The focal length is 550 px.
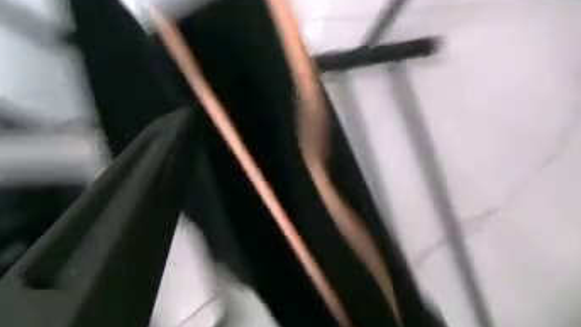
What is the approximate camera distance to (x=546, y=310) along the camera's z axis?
1.194 meters

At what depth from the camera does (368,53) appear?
123.7cm

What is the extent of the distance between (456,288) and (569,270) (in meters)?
0.303

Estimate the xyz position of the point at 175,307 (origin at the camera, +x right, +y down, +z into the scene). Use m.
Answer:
(-0.159, 0.203, 0.816)

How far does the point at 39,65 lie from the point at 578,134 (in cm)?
124.9

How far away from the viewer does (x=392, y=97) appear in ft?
4.143

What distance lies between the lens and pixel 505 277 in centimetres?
120.0

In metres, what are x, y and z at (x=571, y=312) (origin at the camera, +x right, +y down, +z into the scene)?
(0.645, 0.344, 1.202)

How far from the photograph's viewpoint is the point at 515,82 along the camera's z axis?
4.411ft

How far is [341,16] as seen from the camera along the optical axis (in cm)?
129.5

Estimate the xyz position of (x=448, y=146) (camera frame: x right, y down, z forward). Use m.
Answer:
(0.372, -0.040, 1.258)

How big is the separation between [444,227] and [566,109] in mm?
494

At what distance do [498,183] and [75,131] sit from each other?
907 mm

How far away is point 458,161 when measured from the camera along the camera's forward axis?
1.256 meters

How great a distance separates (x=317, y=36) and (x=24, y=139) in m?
0.666

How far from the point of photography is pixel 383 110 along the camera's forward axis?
4.103 feet

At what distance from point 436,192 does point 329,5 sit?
1.661 feet

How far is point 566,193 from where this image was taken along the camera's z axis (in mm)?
1286
